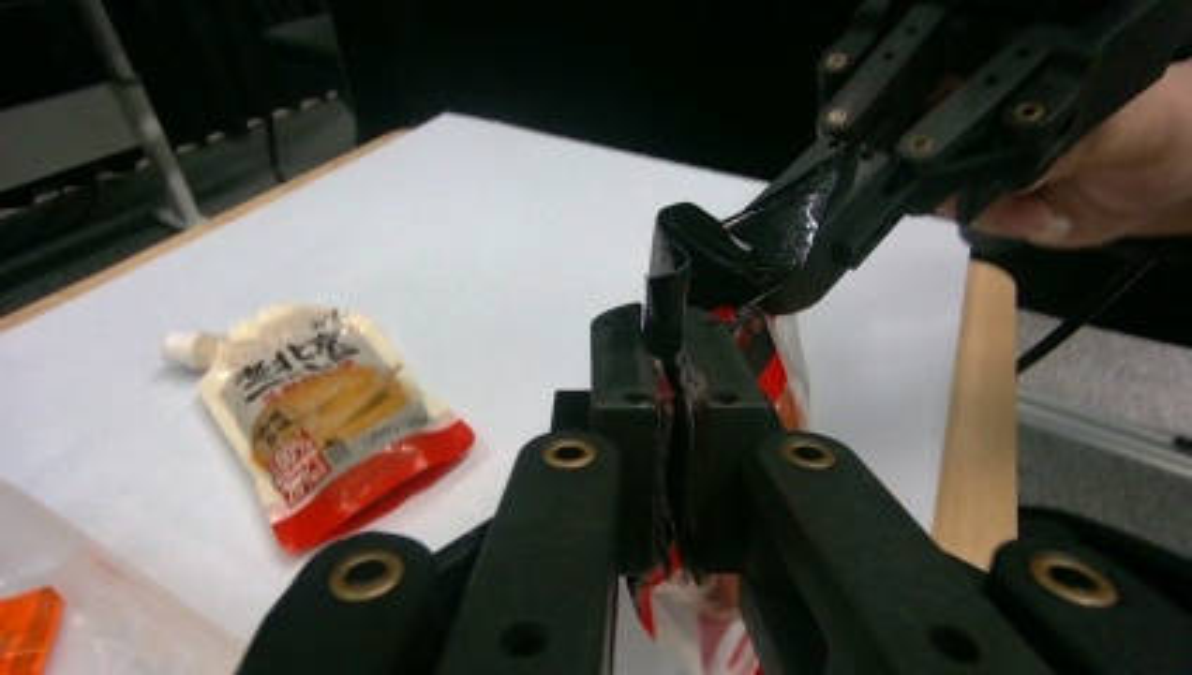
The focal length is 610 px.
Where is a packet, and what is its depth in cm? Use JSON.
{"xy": [344, 440], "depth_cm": 27.4}
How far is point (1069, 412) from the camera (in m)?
1.178
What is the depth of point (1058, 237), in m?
0.194
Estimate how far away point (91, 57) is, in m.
1.575
